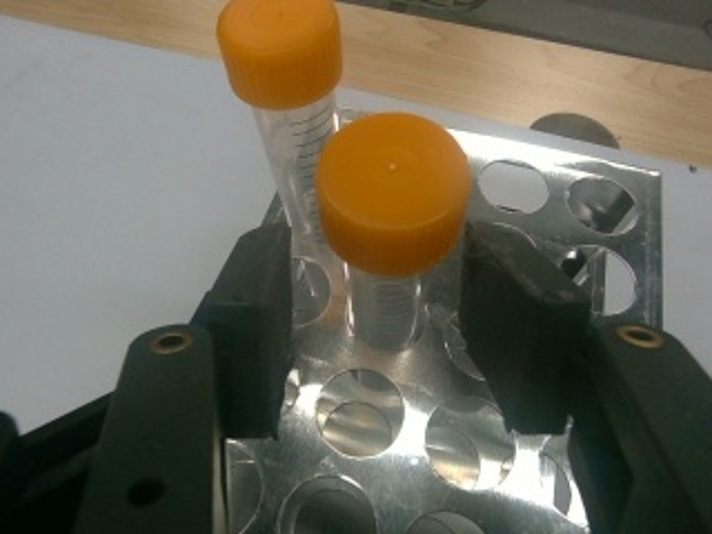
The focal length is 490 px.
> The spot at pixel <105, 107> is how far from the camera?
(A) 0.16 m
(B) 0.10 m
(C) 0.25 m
(C) 0.25 m
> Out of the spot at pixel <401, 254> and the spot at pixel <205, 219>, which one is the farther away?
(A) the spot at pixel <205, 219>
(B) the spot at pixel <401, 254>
(A) the spot at pixel <205, 219>
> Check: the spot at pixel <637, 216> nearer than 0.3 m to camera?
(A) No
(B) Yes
(B) Yes
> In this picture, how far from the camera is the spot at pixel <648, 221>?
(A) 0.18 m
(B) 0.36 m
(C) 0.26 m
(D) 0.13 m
(D) 0.13 m
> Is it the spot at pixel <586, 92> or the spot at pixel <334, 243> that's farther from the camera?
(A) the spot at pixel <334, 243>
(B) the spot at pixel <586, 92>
(B) the spot at pixel <586, 92>
